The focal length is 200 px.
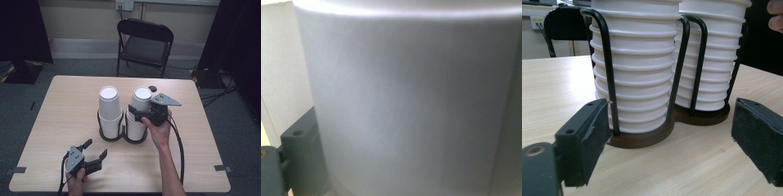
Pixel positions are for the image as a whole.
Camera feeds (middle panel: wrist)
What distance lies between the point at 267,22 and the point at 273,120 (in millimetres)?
54

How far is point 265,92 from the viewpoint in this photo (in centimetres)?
12.6

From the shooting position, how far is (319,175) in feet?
0.248

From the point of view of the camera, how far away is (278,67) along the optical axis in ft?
0.392

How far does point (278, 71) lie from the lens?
121mm

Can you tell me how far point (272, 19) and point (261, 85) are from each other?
4.0 cm

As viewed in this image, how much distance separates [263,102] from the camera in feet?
0.426

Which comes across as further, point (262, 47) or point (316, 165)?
point (262, 47)

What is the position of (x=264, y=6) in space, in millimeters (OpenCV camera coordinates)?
(-64, -47, 106)

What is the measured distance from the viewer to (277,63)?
0.118 meters

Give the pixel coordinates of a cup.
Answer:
(419,97)

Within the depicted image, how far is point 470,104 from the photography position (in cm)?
4.1

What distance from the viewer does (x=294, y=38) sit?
116 millimetres

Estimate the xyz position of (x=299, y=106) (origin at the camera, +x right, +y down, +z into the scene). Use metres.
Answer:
(-0.051, 0.005, 0.116)

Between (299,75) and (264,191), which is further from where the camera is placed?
(299,75)

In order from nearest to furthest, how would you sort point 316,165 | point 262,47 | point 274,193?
point 274,193 < point 316,165 < point 262,47

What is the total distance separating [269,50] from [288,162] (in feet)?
0.241
